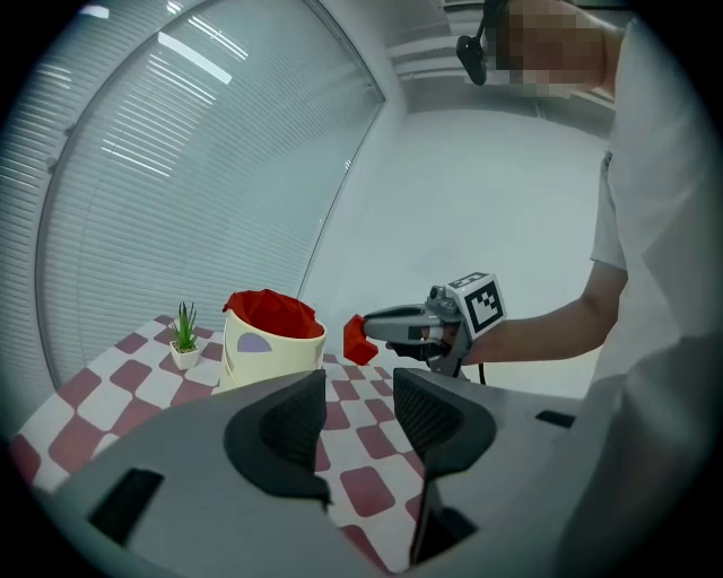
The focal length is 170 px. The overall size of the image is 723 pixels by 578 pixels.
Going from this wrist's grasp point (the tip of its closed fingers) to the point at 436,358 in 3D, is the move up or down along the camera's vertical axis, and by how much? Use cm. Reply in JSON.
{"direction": "down", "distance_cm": 4.5}

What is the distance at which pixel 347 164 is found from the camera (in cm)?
84.8

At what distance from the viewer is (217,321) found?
0.574m

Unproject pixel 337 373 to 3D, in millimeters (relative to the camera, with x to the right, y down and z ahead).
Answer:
(-79, 271, 512)

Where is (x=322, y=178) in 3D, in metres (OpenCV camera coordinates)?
(-0.200, -0.560, 0.768)

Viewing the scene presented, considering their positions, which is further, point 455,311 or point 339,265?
point 339,265

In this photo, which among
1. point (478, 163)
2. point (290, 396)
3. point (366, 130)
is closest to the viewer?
point (290, 396)

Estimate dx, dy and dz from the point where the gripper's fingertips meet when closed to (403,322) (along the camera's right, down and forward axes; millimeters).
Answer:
(45, -11, 101)

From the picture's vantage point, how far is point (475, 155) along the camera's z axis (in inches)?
30.66

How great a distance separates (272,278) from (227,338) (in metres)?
0.575

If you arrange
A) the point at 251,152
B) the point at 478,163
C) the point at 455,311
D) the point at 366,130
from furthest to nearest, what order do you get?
the point at 366,130
the point at 478,163
the point at 251,152
the point at 455,311

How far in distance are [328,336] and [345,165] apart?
3.487 ft

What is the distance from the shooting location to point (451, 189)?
33.07 inches

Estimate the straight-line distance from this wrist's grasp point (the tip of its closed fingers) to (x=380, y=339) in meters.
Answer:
0.112

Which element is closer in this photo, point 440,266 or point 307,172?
point 307,172

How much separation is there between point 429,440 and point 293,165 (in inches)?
35.68

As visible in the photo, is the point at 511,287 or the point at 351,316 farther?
the point at 351,316

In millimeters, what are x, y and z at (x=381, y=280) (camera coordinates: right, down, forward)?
(111, -48, 976)

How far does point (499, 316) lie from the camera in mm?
187

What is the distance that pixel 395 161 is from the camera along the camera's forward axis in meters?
1.040

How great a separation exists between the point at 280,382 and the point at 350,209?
1.039m

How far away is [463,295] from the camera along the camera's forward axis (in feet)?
0.609

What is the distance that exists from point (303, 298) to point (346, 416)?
0.677 m

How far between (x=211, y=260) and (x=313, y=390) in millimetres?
697

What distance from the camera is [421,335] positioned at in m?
0.207

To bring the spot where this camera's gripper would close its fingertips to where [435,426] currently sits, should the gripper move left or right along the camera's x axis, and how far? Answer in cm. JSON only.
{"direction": "right", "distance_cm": 2.4}

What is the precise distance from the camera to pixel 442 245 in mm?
837
